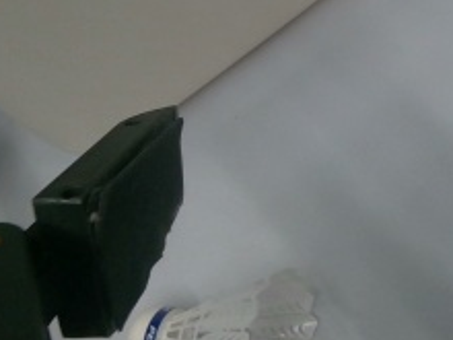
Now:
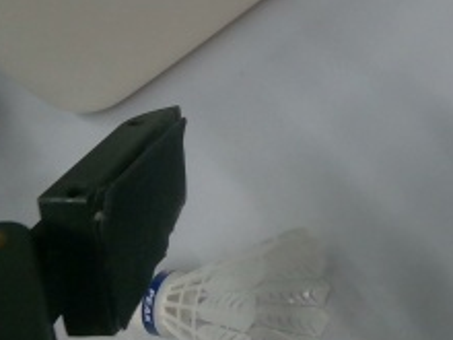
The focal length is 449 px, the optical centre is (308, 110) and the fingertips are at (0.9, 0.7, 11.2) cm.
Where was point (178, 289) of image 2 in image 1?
[178, 326]
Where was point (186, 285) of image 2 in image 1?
[185, 322]
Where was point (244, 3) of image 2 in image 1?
[242, 48]
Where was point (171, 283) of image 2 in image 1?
[171, 320]
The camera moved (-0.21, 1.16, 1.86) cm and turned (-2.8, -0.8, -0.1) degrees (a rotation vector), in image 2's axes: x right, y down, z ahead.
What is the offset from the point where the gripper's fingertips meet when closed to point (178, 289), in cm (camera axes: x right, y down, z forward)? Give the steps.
Match in image 1: (178, 326)
Lens distortion: small
With the camera's turn undone = (178, 326) rotated by (2.8, 0.8, 0.1) degrees = (187, 299)
Shift in y = 299 − 289 = 10 px
Pixels from centre = 299 − 110 = 189 px
Depth = (focal length × move down − pixels from centre × move ahead) ÷ shift = (449 × 1.16 − 189 × 1.86) ÷ 10 = (520.84 − 351.54) ÷ 10 = 169.3 ÷ 10 = 16.9 cm
Right of the camera = (x − centre x) × depth ÷ focal length = (178 − 308) × 16.9 ÷ 449 = -4.9 cm
Down from the camera = (y − centre y) × depth ÷ focal length = (289 − 110) × 16.9 ÷ 449 = 6.7 cm
From the fingertips = (right, down, depth) − fingertips = (-4.9, 6.7, 16.9) − (0.9, 0.7, 11.2) = (-5.8, 6.0, 5.7) cm
Between the fingers? no
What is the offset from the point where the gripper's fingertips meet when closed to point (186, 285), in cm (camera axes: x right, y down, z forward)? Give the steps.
Match in image 1: (185, 322)
Lens distortion: small
With the camera's turn undone = (185, 322) rotated by (2.8, 0.8, 0.1) degrees = (194, 295)
Shift in y = 295 − 285 = 10 px
Pixels from centre = 295 − 110 = 185 px
Depth = (focal length × move down − pixels from centre × move ahead) ÷ shift = (449 × 1.16 − 185 × 1.86) ÷ 10 = (520.84 − 344.1) ÷ 10 = 176.74 ÷ 10 = 17.7 cm
Right of the camera = (x − centre x) × depth ÷ focal length = (186 − 308) × 17.7 ÷ 449 = -4.8 cm
Down from the camera = (y − centre y) × depth ÷ focal length = (285 − 110) × 17.7 ÷ 449 = 6.9 cm
From the fingertips = (right, down, depth) − fingertips = (-4.8, 6.9, 17.7) − (0.9, 0.7, 11.2) = (-5.7, 6.2, 6.5) cm
Between the fingers? no
